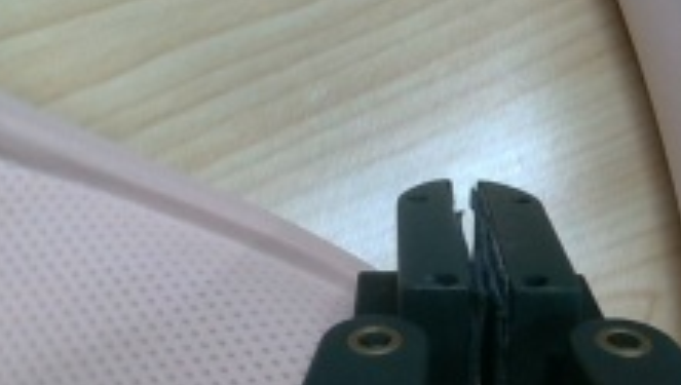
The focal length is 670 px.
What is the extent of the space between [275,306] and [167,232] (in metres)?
0.024

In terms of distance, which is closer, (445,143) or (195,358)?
(195,358)

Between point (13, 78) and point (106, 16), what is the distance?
2.4cm

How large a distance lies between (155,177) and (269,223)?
0.024m

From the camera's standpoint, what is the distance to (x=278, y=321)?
0.111 metres

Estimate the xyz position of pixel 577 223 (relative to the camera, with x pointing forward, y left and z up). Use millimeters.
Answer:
(144, -53, -7)

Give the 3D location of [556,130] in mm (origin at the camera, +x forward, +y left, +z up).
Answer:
(154, -51, 14)

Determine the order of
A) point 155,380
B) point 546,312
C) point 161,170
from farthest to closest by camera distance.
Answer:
point 161,170
point 155,380
point 546,312

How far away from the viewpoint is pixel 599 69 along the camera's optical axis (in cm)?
16.2

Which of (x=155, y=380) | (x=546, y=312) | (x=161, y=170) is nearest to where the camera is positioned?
(x=546, y=312)

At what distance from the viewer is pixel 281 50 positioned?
16.0 cm

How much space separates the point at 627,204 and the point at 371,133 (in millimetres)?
60

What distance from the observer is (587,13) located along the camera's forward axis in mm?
170

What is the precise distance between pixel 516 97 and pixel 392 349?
100 millimetres

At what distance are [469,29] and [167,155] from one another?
0.254ft

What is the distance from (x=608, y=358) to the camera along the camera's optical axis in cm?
6.8

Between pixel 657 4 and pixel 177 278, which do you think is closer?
pixel 177 278

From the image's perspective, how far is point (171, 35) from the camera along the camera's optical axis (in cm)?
16.0

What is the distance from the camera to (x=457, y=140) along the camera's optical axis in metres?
0.152

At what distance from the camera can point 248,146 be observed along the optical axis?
149 millimetres

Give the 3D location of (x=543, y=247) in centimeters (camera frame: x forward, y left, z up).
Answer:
(8.9, -2.8, -0.8)

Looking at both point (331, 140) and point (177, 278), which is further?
point (331, 140)

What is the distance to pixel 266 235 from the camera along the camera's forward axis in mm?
119
